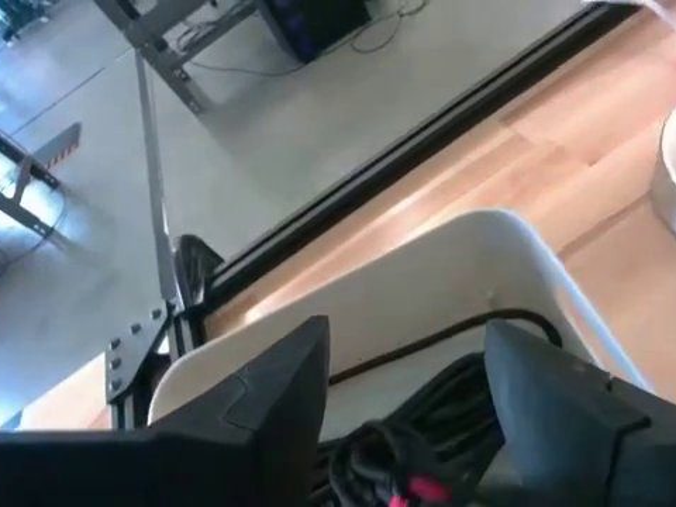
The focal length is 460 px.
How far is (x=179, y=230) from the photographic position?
81.81 inches

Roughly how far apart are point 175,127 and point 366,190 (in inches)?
105.15

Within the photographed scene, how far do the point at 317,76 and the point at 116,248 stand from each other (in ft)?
4.273

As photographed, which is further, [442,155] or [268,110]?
[268,110]

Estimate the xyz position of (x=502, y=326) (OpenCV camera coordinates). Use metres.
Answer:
(0.036, 0.016, 0.098)

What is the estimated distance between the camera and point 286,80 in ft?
8.121

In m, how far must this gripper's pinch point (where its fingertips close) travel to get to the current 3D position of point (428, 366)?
0.148

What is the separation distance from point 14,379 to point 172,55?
1.996 m

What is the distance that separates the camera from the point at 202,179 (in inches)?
88.73

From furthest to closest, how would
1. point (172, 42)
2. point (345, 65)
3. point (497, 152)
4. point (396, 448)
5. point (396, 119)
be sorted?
point (172, 42)
point (345, 65)
point (396, 119)
point (497, 152)
point (396, 448)

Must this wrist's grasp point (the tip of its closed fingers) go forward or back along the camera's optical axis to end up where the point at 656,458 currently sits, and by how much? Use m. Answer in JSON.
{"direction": "back", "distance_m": 0.060}

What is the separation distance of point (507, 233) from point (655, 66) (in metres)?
0.216

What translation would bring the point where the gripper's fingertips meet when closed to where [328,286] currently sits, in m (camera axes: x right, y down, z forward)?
(-0.021, -0.004, 0.123)

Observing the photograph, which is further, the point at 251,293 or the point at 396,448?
the point at 251,293

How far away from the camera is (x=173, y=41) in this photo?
2977 millimetres

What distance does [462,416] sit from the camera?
222mm

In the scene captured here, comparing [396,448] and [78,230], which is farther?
[78,230]

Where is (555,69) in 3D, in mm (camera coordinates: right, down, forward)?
(172, -145, 350)

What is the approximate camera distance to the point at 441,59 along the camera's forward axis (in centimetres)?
196.6

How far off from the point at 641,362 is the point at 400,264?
126mm

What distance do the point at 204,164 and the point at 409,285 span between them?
7.418 feet

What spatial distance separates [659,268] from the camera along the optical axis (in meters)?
0.231

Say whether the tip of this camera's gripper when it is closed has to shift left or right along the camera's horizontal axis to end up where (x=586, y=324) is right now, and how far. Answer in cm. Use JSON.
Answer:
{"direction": "right", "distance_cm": 7.6}

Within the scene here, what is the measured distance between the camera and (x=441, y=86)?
1.855 m

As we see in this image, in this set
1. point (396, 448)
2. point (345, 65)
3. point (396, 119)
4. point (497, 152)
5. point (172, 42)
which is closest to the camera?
point (396, 448)

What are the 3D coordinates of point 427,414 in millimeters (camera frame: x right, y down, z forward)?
(45, 82, 227)

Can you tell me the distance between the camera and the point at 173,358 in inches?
13.57
